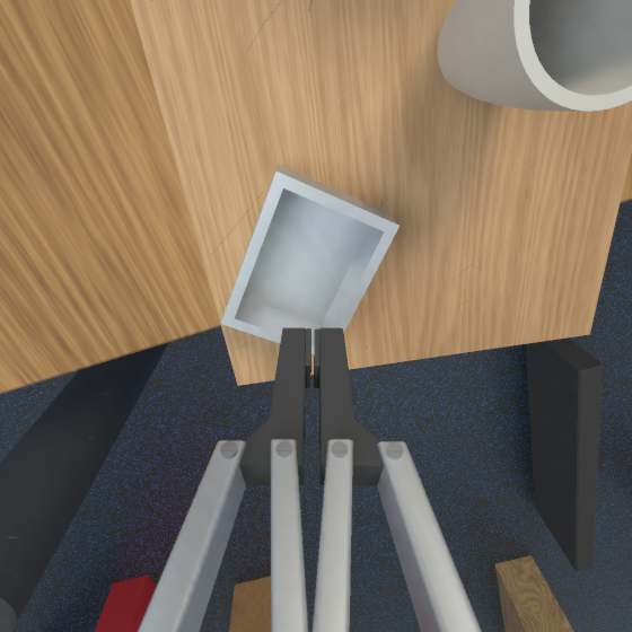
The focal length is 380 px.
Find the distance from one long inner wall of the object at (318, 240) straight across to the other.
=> 0.048 meters
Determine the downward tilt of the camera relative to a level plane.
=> 63°
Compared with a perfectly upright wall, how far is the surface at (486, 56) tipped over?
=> 2°
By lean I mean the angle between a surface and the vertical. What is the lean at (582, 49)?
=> 6°
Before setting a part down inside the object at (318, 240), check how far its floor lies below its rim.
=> 0.026 meters
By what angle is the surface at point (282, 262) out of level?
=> 0°
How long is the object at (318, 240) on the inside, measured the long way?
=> 0.065 meters
